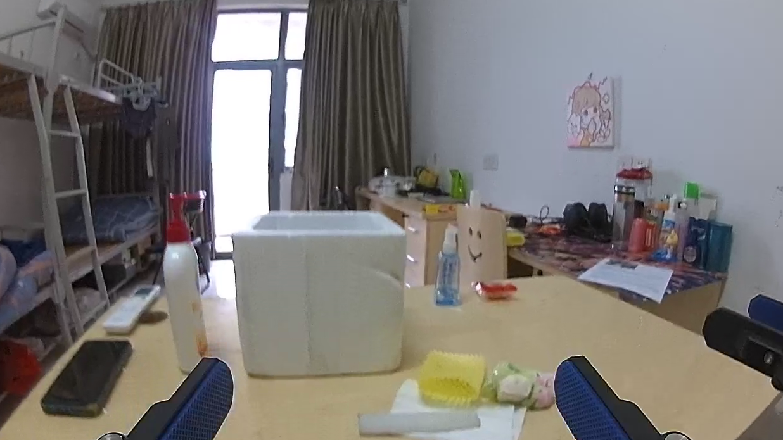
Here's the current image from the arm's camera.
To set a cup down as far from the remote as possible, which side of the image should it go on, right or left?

right

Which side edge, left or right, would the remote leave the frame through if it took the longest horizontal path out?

right

